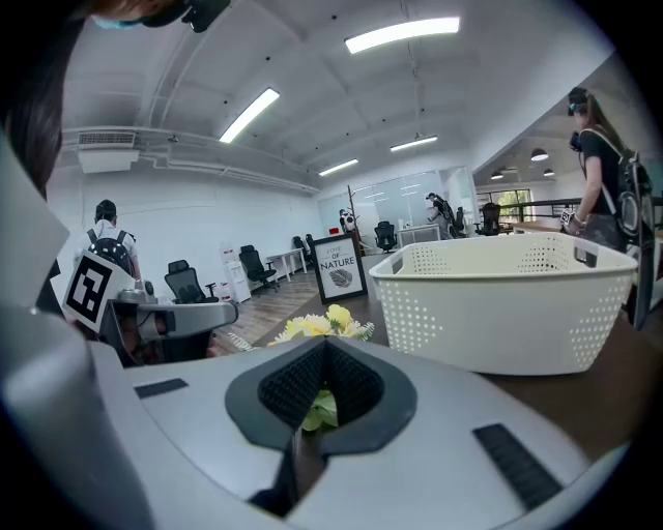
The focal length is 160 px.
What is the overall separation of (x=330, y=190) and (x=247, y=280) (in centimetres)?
413.5

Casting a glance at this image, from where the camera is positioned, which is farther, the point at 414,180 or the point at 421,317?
the point at 414,180

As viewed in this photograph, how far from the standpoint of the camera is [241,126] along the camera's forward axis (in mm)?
1709

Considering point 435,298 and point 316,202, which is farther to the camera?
point 316,202

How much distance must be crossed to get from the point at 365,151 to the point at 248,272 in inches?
198.03

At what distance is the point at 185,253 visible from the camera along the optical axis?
2.393m

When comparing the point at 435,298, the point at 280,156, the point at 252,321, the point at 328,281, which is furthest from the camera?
the point at 280,156

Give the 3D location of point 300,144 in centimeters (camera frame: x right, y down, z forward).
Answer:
(-80.9, -331.6, 378.9)

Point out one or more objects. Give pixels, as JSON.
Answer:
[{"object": "basket", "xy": [508, 301]}, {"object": "flowers", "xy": [322, 323]}]

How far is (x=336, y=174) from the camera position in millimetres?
5208

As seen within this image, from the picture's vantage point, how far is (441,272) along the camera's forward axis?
336 mm

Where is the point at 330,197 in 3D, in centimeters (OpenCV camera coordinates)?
(5.0, -236.3, 549.3)

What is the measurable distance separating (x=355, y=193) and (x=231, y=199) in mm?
3753

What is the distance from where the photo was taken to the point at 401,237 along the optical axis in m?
4.025

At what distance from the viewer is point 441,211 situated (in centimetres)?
333.4

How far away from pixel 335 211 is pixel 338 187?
86.4cm

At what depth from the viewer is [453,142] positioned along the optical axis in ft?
9.962

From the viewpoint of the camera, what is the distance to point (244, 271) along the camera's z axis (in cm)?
342.0
